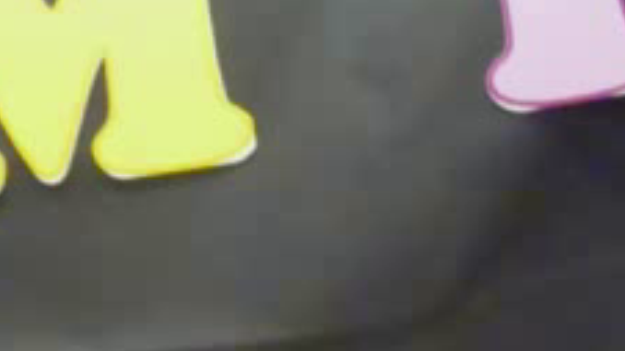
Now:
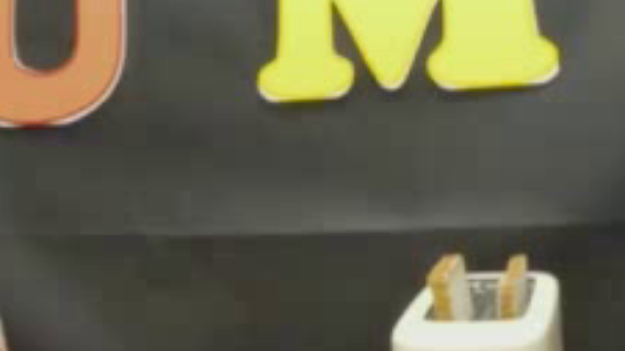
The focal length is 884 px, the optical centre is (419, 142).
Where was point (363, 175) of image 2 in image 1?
[38, 292]
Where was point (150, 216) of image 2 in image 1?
out of view
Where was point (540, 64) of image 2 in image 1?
[232, 138]
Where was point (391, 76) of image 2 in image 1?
[50, 166]
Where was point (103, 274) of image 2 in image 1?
out of view
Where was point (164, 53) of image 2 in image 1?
out of view
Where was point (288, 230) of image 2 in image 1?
out of view
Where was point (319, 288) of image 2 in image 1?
out of view
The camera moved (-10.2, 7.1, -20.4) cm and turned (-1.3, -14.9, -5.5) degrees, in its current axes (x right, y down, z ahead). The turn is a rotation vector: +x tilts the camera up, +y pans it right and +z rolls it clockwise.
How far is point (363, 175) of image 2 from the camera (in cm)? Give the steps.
In image 1: (38, 292)
Lens distortion: too large to triangulate
Depth ≈ 103.3 cm
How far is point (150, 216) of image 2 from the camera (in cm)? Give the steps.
In image 1: out of view, so can't triangulate
Depth ≈ 105.5 cm
